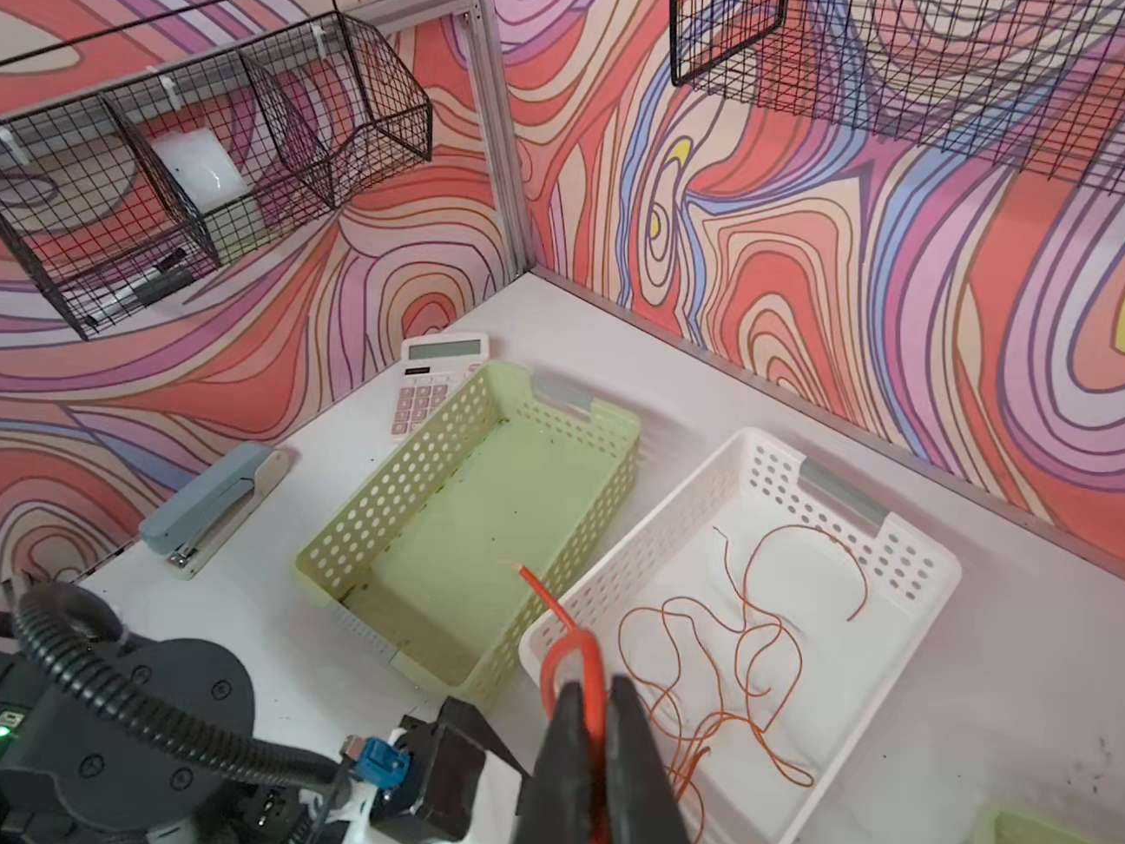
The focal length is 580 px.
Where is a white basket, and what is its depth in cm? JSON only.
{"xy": [758, 485], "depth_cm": 59.0}
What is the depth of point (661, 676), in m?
0.493
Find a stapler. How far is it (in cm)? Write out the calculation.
Position in the image: (197, 518)
Edge pixels: (195, 478), (242, 521)
Span in the image = √((242 - 195)² + (521 - 478)²) = 64 px
Actual span ≈ 6.5 cm
Distance from the camera = focal length × actual span / span in the image = 580 × 6.5 / 64 = 58.9 cm
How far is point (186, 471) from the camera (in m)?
0.728
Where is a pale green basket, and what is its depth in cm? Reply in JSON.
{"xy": [503, 485], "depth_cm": 64.7}
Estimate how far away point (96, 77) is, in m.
0.526
